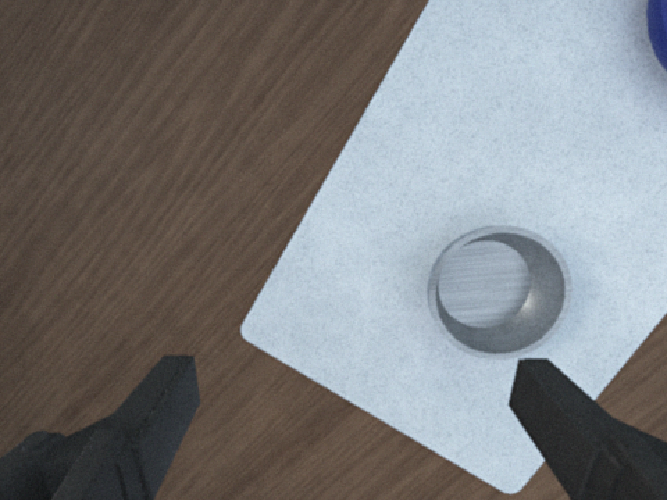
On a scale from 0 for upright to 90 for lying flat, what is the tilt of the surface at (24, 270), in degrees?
90°

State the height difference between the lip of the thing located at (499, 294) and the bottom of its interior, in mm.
23 millimetres

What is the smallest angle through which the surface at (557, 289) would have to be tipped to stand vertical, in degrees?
8°

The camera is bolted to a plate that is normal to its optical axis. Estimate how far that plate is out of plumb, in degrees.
81°

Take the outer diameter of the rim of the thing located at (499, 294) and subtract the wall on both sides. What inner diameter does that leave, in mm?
72 millimetres

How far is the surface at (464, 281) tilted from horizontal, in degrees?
0°

